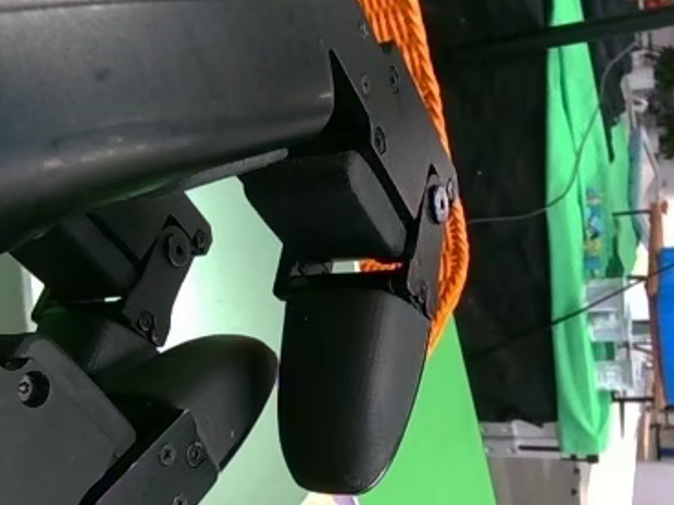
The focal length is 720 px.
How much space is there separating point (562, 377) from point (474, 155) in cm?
35.6

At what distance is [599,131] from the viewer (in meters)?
1.15

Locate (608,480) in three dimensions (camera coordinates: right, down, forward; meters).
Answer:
(0.521, 0.435, 1.337)

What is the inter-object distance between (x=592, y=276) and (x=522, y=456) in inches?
12.56

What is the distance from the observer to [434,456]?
0.67 metres

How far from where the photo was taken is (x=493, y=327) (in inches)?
41.98

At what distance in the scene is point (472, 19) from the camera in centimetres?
89.5

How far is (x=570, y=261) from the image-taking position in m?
0.98

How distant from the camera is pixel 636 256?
1.53 metres

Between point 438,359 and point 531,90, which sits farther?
point 531,90

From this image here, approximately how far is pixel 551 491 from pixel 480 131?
0.64 m

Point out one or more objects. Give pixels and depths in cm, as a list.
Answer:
- bowl (243,500): 30.4 cm

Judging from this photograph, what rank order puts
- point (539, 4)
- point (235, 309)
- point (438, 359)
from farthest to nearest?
point (539, 4)
point (438, 359)
point (235, 309)

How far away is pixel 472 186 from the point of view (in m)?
0.99

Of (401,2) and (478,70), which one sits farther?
(478,70)

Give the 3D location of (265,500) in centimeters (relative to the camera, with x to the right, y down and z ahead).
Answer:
(-3.1, 10.8, 30.7)

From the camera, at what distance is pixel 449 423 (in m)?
0.70

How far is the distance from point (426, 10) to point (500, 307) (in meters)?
0.42
